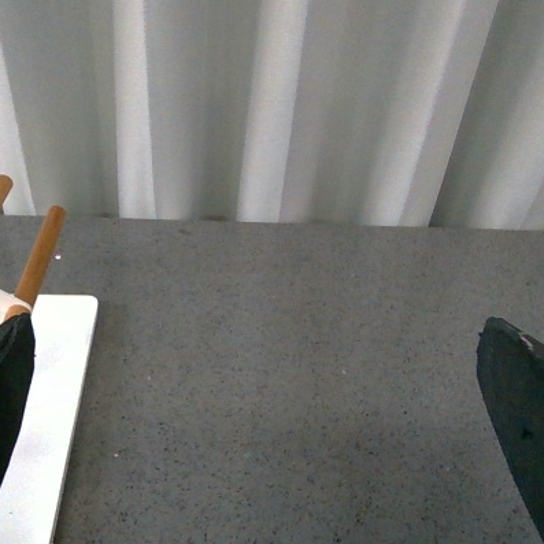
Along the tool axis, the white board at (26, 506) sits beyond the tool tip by 13.3cm.
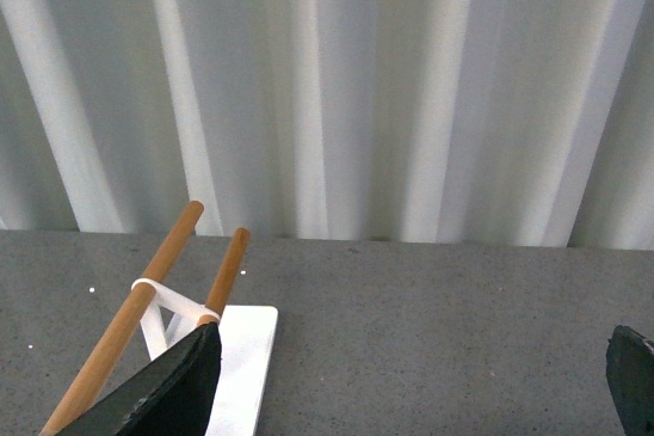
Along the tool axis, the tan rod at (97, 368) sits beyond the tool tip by 12.0cm.
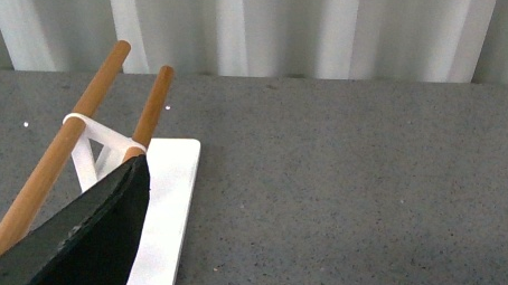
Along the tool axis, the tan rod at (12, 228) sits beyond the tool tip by 9.7cm.
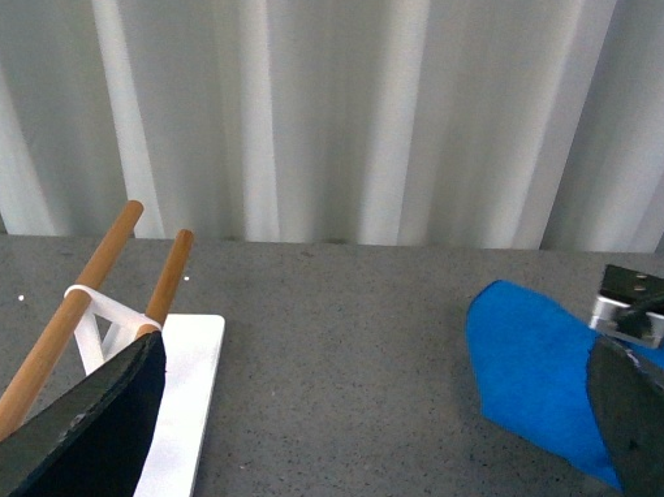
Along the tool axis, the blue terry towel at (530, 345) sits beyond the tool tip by 18.7cm.
